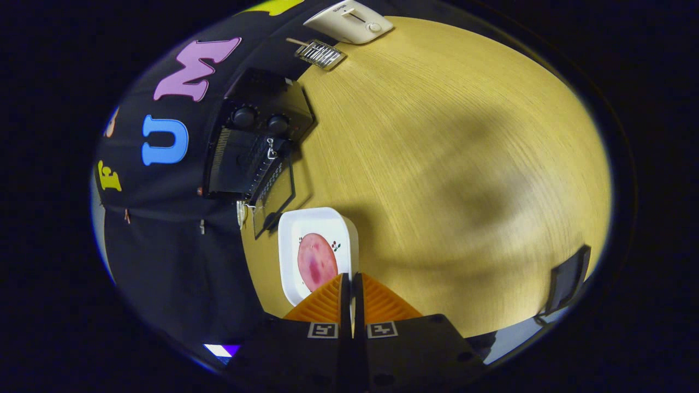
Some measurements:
in the picture how much farther away point (323, 160) is than point (360, 190)
Measure in centimetres. 5.0 centimetres
Tell me which of point (371, 245) and point (378, 312) is more distant from the lens. point (371, 245)
From the camera, how far is the white dish near (290, 252)? Measure in centimetres. 24.8 centimetres
How far from the camera would you say point (310, 190) is? Measure in centimetres. 31.6 centimetres
I want the one farther from the camera, point (288, 146) or point (398, 104). point (288, 146)
